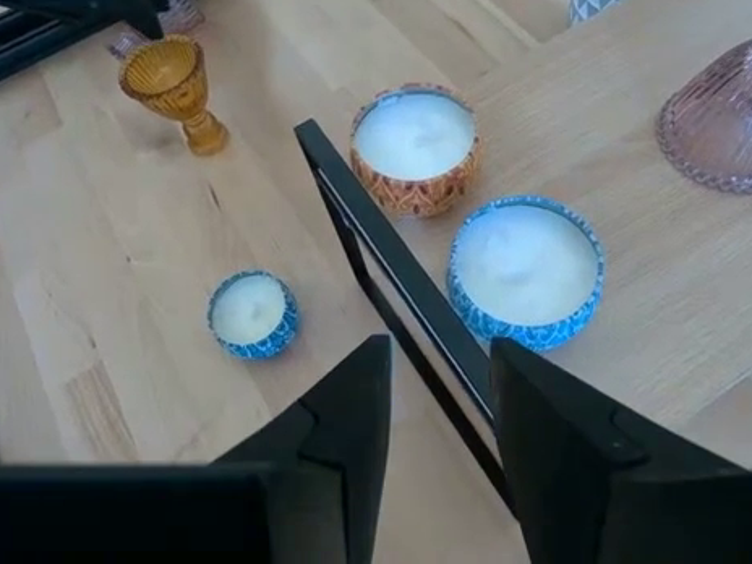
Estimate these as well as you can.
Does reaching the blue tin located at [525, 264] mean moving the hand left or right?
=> right
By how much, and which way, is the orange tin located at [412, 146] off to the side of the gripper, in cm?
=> left: 0.3 centimetres
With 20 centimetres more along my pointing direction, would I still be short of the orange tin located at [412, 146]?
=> no
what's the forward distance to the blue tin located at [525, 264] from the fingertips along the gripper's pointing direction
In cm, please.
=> 10.5 centimetres
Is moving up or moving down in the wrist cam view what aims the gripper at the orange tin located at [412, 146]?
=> up
